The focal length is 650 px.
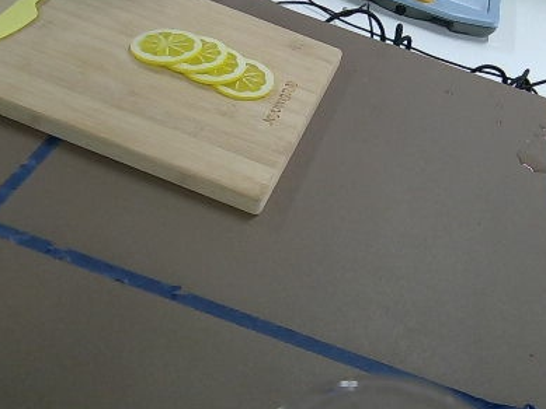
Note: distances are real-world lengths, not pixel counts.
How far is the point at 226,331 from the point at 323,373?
62mm

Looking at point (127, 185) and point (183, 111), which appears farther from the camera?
point (183, 111)

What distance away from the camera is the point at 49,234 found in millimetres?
419

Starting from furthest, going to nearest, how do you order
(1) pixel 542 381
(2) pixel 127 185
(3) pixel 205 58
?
1. (3) pixel 205 58
2. (2) pixel 127 185
3. (1) pixel 542 381

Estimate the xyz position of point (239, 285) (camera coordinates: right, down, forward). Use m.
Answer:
(-0.021, 0.051, 0.421)

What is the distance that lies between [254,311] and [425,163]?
0.742 ft

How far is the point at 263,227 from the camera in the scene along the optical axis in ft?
1.51

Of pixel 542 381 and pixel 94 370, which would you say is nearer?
pixel 94 370

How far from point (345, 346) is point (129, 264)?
0.471ft

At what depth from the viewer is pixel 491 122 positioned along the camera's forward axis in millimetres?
618

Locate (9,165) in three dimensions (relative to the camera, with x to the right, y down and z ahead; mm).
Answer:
(-178, -27, 452)

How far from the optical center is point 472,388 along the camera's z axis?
1.313 ft

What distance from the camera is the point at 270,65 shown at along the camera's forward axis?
1.890 ft

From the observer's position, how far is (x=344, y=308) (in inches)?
16.67

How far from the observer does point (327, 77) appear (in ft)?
1.93

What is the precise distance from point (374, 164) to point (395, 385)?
20.2 centimetres

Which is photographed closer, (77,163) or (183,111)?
(77,163)

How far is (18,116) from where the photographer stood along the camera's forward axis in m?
0.48

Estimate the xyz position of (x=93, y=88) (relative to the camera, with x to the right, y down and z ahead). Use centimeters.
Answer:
(-13.7, -8.9, 50.2)

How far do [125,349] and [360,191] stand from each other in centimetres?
22.0

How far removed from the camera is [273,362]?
386 millimetres

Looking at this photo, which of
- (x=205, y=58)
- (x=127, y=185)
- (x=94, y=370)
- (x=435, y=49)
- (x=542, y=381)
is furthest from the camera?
(x=435, y=49)

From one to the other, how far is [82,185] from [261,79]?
0.18m
